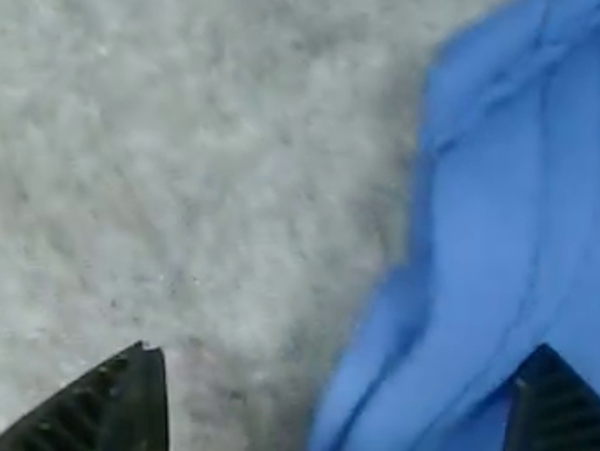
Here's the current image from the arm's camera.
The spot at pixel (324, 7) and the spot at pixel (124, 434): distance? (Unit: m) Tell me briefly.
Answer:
Looks like 0.064 m.
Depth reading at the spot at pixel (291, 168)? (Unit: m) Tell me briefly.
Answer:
0.114 m.
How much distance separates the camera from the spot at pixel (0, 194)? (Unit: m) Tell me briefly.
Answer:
Estimated at 0.118 m.
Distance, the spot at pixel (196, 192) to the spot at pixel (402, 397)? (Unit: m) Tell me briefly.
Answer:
It's about 0.043 m.
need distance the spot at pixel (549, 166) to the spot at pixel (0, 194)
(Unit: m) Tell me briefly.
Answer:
It's about 0.078 m.
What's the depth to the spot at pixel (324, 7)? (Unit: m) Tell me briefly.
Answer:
Roughly 0.104 m.
